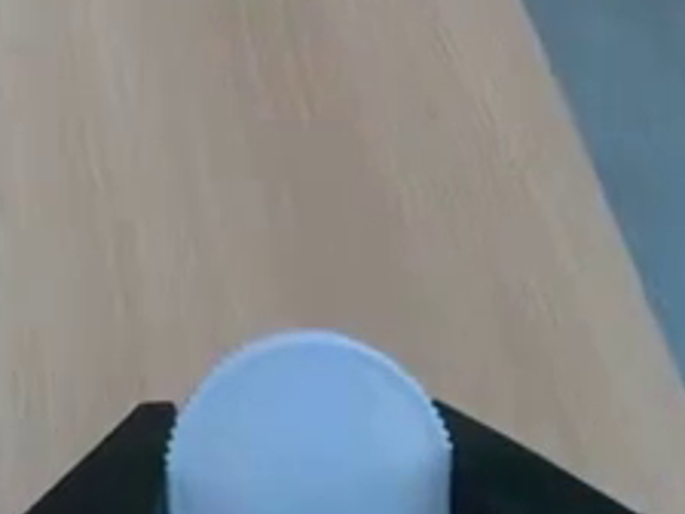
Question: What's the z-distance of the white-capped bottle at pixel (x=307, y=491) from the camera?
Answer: approx. 90 mm

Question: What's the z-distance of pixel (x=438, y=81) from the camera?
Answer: approx. 217 mm

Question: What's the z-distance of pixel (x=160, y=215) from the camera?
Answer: approx. 182 mm

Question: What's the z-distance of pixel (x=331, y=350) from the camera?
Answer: approx. 96 mm

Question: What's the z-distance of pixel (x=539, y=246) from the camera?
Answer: approx. 206 mm

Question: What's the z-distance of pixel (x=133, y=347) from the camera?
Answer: approx. 169 mm

